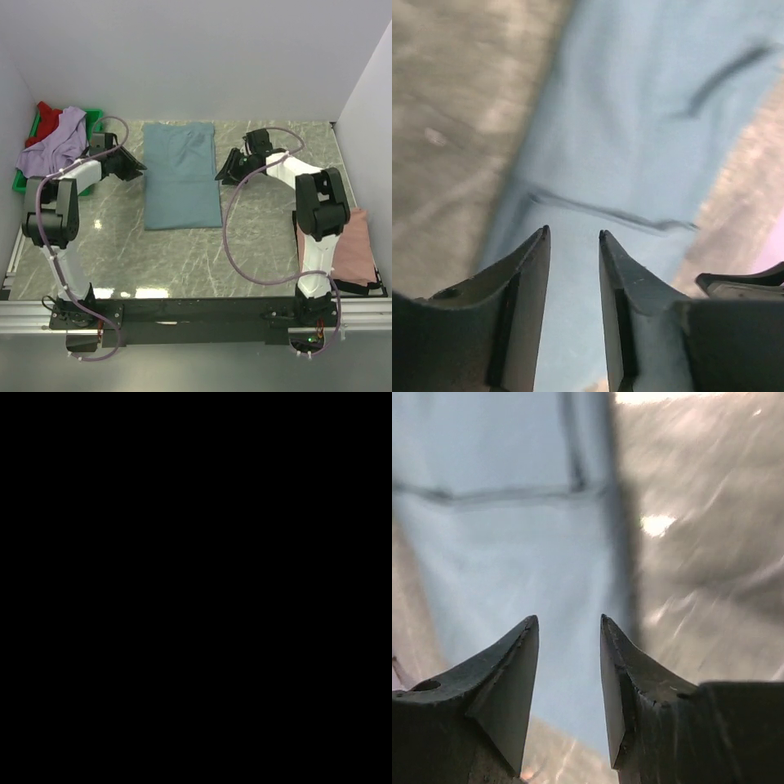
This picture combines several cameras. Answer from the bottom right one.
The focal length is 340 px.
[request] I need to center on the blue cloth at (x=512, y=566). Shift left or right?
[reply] To line up with the blue cloth at (x=512, y=566), the gripper must shift left.
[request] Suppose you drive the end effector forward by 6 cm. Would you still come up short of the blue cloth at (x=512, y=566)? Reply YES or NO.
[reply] YES
